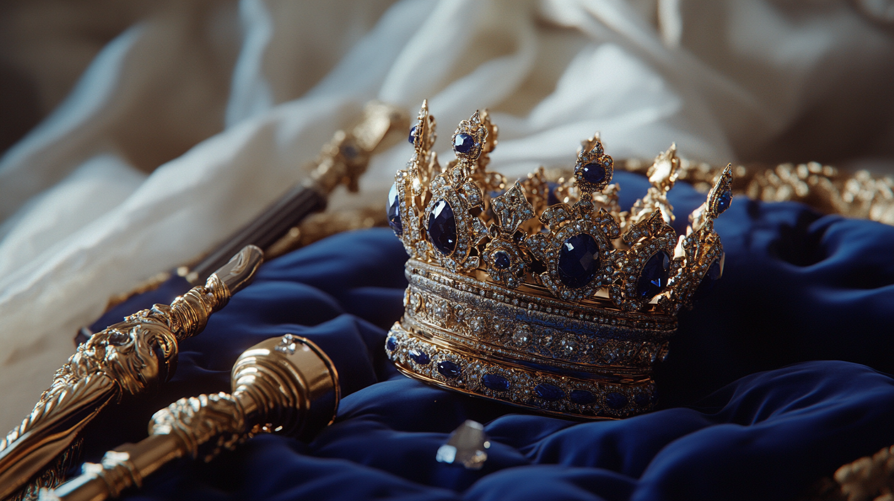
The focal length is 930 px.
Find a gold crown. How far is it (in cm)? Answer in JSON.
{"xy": [543, 276], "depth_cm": 54.9}
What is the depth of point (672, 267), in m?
0.561
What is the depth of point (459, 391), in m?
0.563
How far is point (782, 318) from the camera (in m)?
0.625
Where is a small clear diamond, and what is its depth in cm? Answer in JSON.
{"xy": [466, 446], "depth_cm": 48.5}
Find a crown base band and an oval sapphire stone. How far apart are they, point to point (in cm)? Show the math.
Crown base band: pixel (515, 381), depth ≈ 55.1 cm
Oval sapphire stone: pixel (578, 260), depth ≈ 53.9 cm
Offset across the image ≈ 8.0 cm
Depth offset = 55.1 - 53.9 = 1.2 cm
Distance = sqrt(offset across the image^2 + depth offset^2) = sqrt(8.0^2 + 1.2^2) = 8.1 cm
